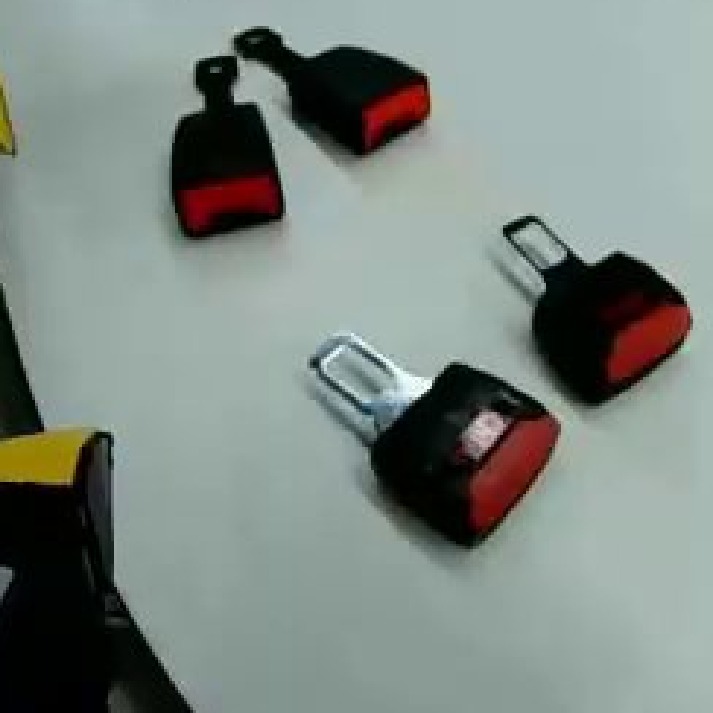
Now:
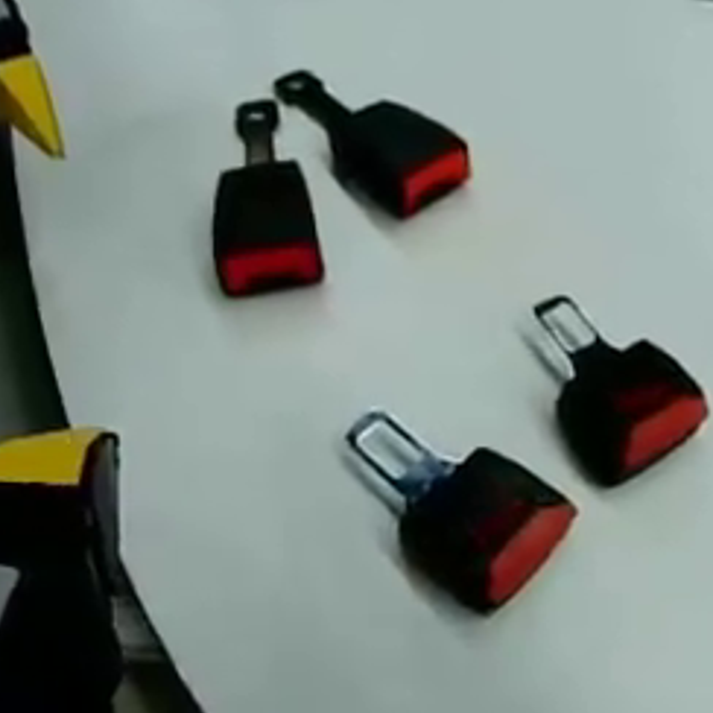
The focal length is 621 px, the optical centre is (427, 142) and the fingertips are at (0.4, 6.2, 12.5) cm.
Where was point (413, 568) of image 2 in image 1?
[387, 499]
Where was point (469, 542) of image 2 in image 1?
[446, 467]
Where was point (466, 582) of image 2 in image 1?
[445, 510]
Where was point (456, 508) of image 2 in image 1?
[431, 432]
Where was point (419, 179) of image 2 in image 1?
[379, 115]
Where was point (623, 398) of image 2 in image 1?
[602, 310]
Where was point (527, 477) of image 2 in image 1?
[505, 391]
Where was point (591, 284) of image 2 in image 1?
[560, 209]
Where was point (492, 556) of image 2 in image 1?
[472, 480]
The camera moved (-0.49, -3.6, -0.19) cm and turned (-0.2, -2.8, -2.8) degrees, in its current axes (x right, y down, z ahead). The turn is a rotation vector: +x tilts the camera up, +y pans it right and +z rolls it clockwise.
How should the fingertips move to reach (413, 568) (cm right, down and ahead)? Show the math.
In image 1: (387, 499)
Lens distortion: too large to triangulate
Estimated depth ≈ 19.1 cm
Right of the camera ≈ -0.5 cm
Down from the camera ≈ 15.8 cm
From the fingertips = (right, down, depth) - fingertips = (-0.5, 15.8, 19.1) - (0.4, 6.2, 12.5) = (-0.9, 9.6, 6.6) cm
Between the fingers? no
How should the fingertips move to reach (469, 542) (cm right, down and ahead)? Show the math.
In image 1: (446, 467)
Lens distortion: too large to triangulate
Estimated depth ≈ 17.8 cm
Right of the camera ≈ 1.4 cm
Down from the camera ≈ 13.5 cm
From the fingertips = (right, down, depth) - fingertips = (1.4, 13.5, 17.8) - (0.4, 6.2, 12.5) = (1.0, 7.3, 5.3) cm
Between the fingers? no
